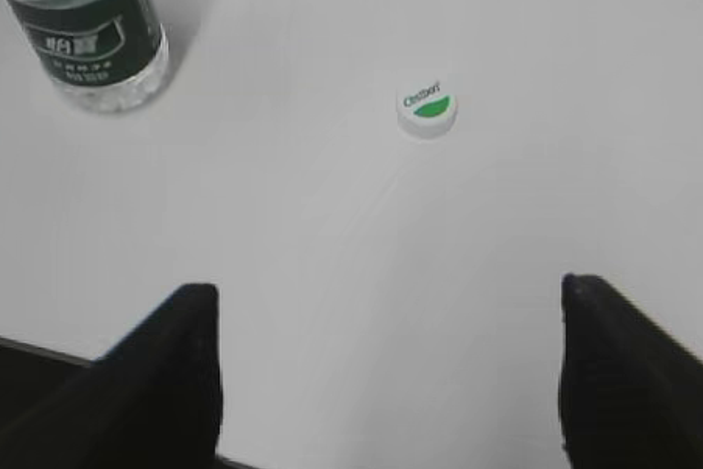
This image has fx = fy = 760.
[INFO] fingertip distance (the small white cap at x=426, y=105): 0.267 metres
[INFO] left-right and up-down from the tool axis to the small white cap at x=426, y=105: right 0.021 metres, then down 0.049 metres
